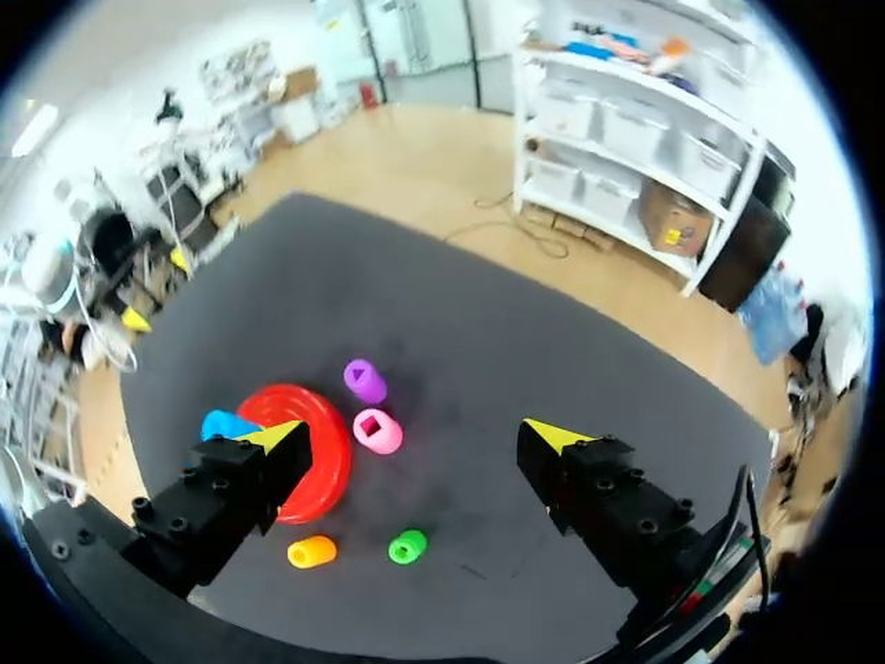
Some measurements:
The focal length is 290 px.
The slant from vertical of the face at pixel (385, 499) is 90 degrees.
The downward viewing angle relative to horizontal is 59 degrees.
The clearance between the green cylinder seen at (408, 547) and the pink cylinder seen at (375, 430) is 3.2 in.
